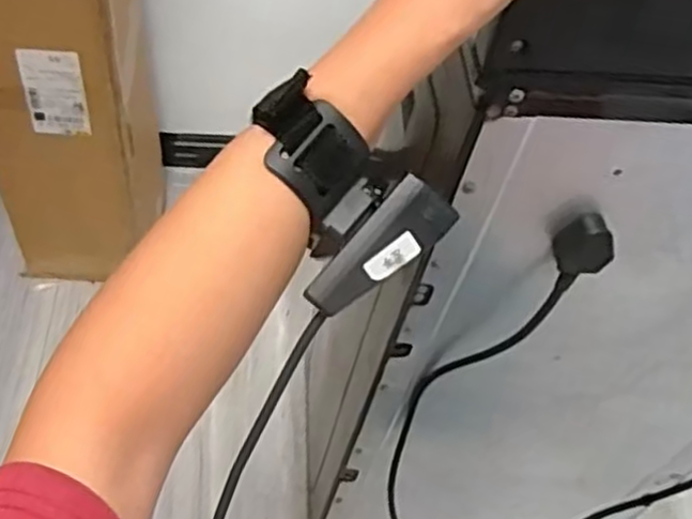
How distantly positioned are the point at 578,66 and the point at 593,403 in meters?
0.378

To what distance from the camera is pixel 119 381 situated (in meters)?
0.268

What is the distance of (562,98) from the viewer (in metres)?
0.415

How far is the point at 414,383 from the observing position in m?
0.652

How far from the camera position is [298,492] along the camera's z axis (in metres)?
1.011

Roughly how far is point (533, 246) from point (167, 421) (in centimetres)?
31.6

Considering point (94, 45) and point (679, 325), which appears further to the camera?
point (94, 45)

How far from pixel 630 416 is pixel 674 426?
0.044 meters

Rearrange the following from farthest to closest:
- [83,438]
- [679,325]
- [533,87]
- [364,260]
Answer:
1. [679,325]
2. [533,87]
3. [364,260]
4. [83,438]

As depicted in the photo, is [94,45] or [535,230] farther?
[94,45]

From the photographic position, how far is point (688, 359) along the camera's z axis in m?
0.629

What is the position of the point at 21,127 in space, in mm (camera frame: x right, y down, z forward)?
(-428, -175, 940)

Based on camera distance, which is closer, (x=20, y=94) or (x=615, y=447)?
(x=615, y=447)

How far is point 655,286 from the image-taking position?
55.4cm

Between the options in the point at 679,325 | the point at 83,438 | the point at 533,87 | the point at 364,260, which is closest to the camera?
the point at 83,438

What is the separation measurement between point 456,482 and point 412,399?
20.9 centimetres

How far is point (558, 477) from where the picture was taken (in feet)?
2.600

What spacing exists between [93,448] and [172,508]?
0.779 m

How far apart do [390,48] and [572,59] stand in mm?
128

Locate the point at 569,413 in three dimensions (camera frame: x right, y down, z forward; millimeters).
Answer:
(189, 136, 715)

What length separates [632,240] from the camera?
1.705 ft

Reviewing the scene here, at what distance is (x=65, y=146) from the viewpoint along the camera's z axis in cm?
96.4

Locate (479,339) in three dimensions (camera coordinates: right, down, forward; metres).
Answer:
(0.097, 0.062, 0.612)
